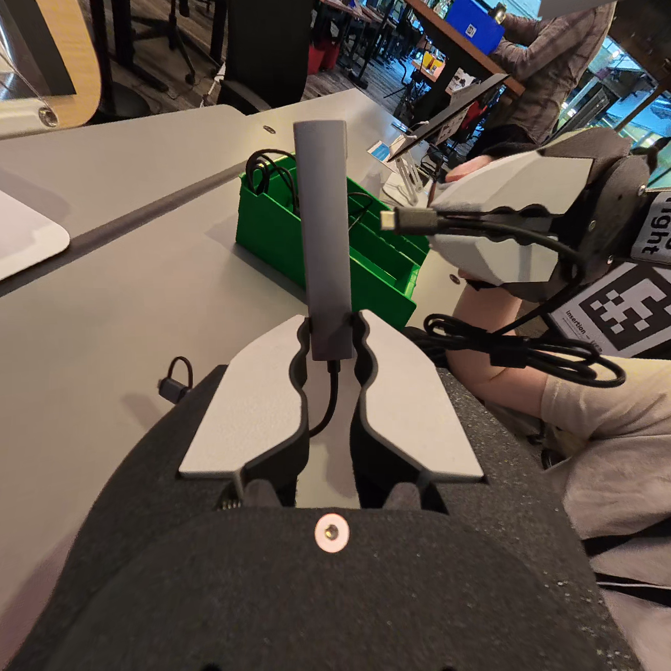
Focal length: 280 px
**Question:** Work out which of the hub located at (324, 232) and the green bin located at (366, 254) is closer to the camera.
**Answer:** The nearer one is the hub.

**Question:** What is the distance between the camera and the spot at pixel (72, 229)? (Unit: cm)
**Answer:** About 32.0 cm from the camera.

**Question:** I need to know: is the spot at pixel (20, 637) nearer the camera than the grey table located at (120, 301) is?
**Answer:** Yes.

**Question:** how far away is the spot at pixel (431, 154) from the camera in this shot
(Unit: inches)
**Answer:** Approximately 56.2 in.

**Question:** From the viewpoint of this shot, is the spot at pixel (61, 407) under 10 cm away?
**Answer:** No.

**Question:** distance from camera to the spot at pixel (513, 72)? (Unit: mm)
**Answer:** 1440 mm.

